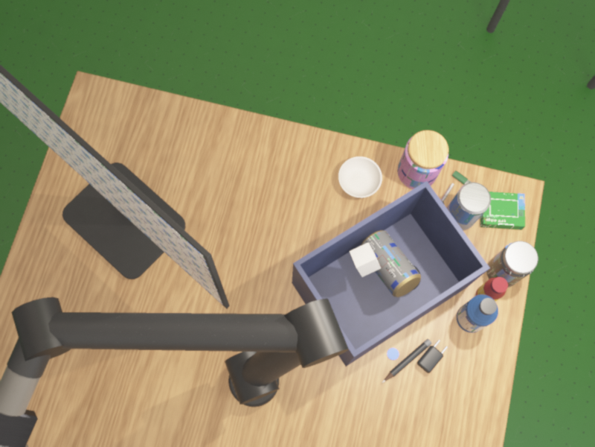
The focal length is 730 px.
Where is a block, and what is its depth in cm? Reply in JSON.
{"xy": [364, 259], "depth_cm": 137.0}
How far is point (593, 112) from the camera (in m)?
2.393
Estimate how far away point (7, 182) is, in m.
2.278
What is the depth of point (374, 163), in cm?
155.0
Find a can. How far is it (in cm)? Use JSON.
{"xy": [393, 264], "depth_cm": 139.3}
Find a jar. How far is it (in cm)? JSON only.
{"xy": [422, 159], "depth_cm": 144.1}
